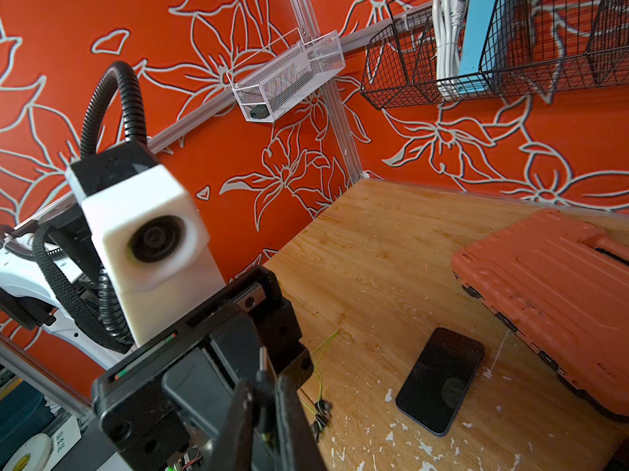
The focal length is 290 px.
I'd like to know which is nearer the camera: point 320,80 or point 609,126.
Point 609,126, it seems.
If I drew a straight line from point 29,163 to point 320,80, how long would it be?
~64.5 centimetres
Which sits closer to the camera, point 605,309 or point 111,32, in this frame?
Looks like point 605,309.
